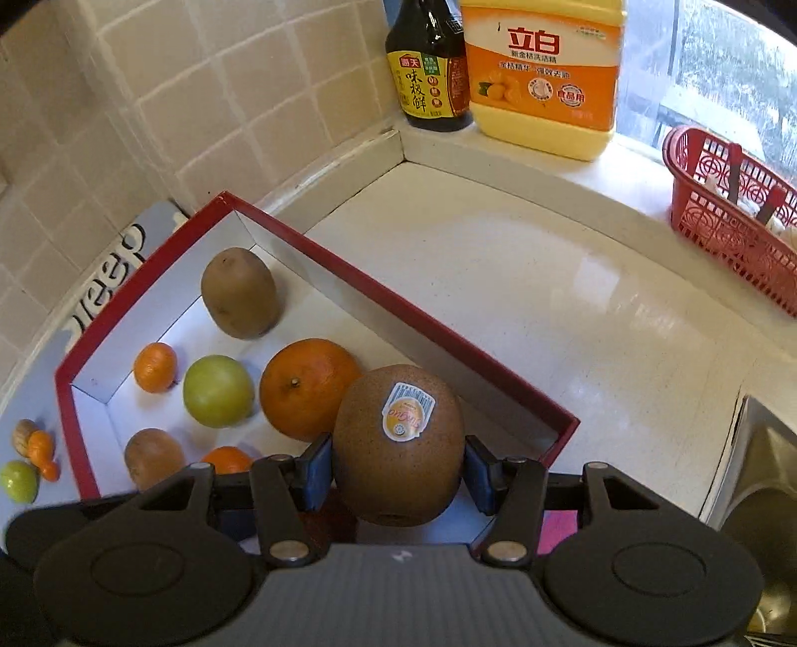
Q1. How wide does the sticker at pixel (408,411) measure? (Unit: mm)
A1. 15 mm.

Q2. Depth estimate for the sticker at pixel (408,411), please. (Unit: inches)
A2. 4.4 in.

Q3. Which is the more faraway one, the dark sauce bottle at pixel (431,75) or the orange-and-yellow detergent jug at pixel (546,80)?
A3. The dark sauce bottle.

